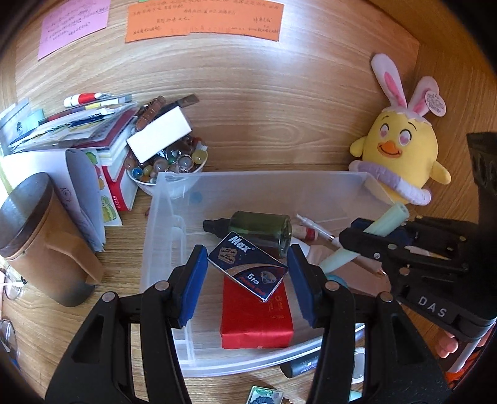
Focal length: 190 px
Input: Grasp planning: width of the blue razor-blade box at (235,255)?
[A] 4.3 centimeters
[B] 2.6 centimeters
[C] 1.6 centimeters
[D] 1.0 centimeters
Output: B
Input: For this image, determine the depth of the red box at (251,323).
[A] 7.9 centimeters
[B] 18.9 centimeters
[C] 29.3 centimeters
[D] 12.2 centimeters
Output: D
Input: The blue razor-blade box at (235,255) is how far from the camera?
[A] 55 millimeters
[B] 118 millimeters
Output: B
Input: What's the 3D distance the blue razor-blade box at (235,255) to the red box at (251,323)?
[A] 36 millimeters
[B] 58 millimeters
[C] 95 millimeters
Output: B
